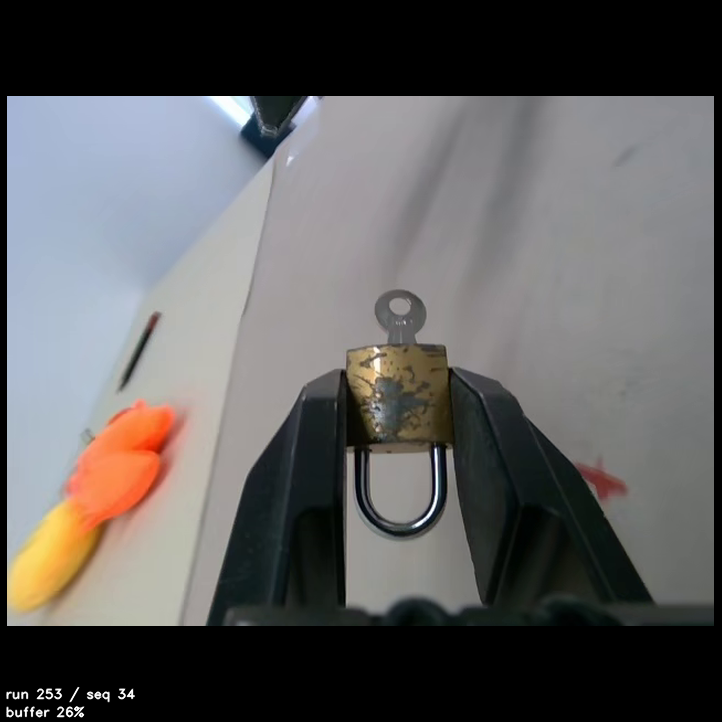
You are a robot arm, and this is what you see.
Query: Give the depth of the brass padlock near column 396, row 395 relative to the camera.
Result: 8.7 cm
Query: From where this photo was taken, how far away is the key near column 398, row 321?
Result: 9.7 cm
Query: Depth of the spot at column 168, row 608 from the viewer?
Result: 24.5 cm
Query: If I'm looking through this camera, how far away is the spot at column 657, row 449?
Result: 11.0 cm
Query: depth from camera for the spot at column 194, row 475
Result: 30.0 cm
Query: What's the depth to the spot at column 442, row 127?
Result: 27.4 cm
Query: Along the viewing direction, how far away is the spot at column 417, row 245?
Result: 23.0 cm
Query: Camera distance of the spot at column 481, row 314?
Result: 17.4 cm
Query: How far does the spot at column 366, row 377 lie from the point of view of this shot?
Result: 8.9 cm
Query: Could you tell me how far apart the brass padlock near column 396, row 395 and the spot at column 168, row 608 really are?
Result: 23.8 cm
